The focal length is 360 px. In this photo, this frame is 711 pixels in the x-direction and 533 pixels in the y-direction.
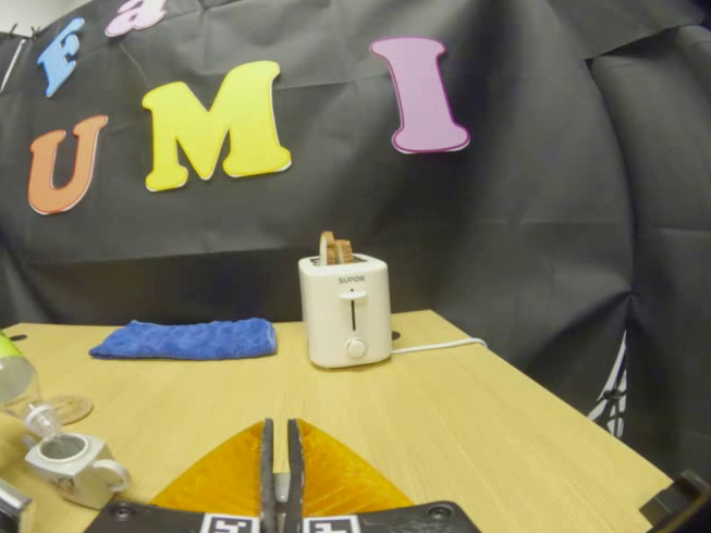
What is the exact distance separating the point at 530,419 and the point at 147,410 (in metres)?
0.44

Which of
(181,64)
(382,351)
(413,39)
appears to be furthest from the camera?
(181,64)

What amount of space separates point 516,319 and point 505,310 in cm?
3.4

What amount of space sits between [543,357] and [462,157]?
506 mm

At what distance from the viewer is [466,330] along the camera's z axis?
0.71 meters

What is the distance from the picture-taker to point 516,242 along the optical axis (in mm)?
662

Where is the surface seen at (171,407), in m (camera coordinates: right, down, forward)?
(-0.219, 0.201, 0.350)

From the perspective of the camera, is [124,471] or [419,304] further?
[419,304]

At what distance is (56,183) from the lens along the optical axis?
663 mm

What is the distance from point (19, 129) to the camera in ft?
2.07

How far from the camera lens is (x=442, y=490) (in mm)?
213

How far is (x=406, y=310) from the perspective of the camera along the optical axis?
744 millimetres

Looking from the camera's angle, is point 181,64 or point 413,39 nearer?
point 413,39

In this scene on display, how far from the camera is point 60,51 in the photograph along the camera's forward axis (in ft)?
2.04

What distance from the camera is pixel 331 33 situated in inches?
24.92

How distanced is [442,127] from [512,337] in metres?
0.51

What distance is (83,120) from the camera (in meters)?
0.66

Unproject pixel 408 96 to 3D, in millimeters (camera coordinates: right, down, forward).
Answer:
(123, -385, 618)

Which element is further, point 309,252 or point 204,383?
point 309,252

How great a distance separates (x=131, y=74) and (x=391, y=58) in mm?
679

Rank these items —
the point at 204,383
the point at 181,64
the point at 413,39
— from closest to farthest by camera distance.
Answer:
the point at 204,383 < the point at 413,39 < the point at 181,64

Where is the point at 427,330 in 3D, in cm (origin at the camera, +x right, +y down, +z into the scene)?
(13.7, 13.3, 62.9)

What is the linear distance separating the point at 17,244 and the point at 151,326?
23.26 inches
